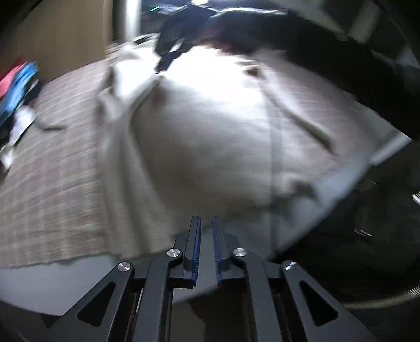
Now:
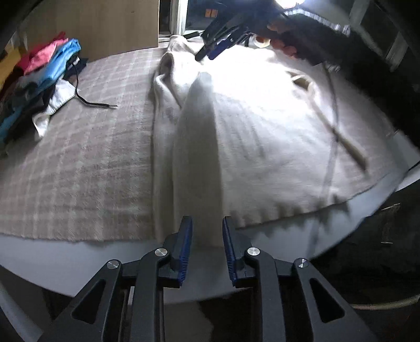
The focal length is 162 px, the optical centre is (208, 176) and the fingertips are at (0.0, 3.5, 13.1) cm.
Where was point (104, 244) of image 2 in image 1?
[71, 262]
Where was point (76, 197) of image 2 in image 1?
[43, 221]
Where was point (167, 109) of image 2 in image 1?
[111, 123]
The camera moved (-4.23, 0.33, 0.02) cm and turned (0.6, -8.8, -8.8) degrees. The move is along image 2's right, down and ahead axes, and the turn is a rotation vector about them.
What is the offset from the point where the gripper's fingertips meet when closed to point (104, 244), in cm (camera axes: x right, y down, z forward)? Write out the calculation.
In image 1: (71, 262)
Lens distortion: too large to triangulate
Estimated depth ≈ 15.4 cm
Right of the camera ≈ -12.7 cm
Down from the camera ≈ 8.3 cm
From the fingertips = (right, down, depth) − fingertips = (-12.7, 8.3, 15.4) − (0.0, 3.5, 13.1) = (-12.7, 4.8, 2.3) cm
If I closed now, would that point be between the fingertips? no
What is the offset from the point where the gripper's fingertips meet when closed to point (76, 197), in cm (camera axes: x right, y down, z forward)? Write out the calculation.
In image 1: (43, 221)
Lens distortion: too large to triangulate
Estimated depth ≈ 17.2 cm
Right of the camera ≈ -18.7 cm
Down from the camera ≈ 2.9 cm
From the fingertips = (right, down, depth) − fingertips = (-18.7, 2.9, 17.2) − (0.0, 3.5, 13.1) = (-18.7, -0.6, 4.1) cm
If I closed now, would that point be between the fingertips? no
